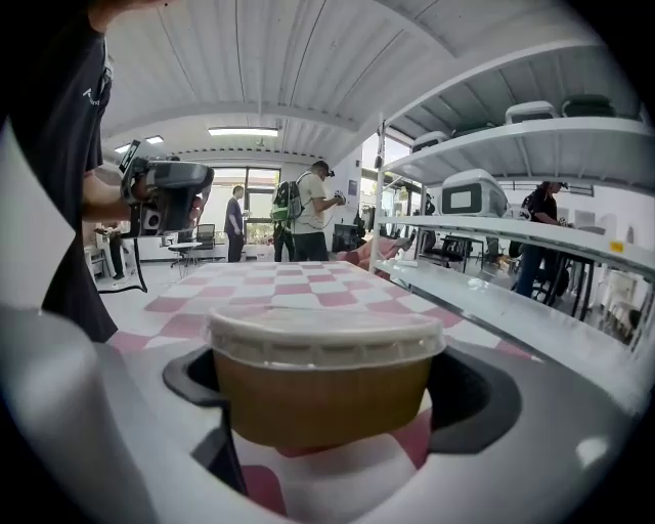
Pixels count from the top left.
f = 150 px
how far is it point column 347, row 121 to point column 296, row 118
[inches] 37.9 in.
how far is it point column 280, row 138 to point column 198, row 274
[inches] 160.6 in.
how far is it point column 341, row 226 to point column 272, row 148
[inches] 122.1 in.
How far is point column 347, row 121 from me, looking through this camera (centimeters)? 232.8 cm.
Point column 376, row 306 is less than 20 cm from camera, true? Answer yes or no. No.
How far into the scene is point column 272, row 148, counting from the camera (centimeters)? 360.6 cm.
